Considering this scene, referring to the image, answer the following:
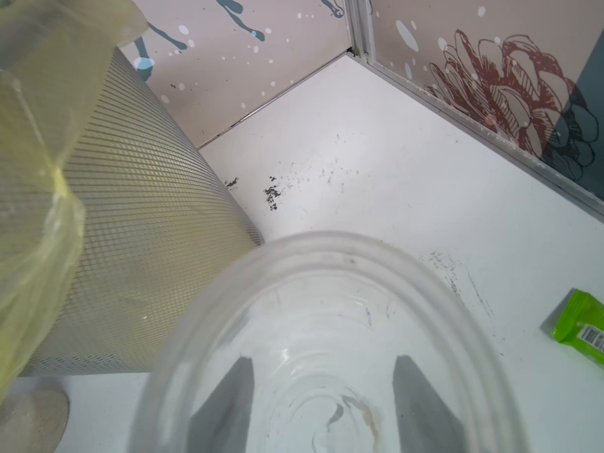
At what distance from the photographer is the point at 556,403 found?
0.195m

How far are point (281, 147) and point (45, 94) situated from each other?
0.365 m

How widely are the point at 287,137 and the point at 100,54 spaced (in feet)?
1.153

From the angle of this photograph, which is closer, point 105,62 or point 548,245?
point 105,62

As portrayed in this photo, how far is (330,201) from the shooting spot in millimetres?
371

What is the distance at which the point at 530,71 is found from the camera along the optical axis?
0.906 feet

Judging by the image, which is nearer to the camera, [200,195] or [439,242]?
[200,195]

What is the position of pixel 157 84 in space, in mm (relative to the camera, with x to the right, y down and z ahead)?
(-264, -244, 491)

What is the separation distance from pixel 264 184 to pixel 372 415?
34.4 cm

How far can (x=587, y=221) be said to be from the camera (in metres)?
0.243

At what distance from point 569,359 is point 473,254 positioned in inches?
4.39

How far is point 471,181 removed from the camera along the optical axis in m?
0.310

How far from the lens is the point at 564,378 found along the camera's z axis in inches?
7.84

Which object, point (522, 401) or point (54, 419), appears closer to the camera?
point (522, 401)

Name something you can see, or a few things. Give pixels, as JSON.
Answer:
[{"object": "clear jar", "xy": [336, 313]}]

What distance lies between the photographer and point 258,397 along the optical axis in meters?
0.074

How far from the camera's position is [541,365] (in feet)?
0.683

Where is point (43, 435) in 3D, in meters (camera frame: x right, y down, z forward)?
(-0.297, 0.226, 0.325)
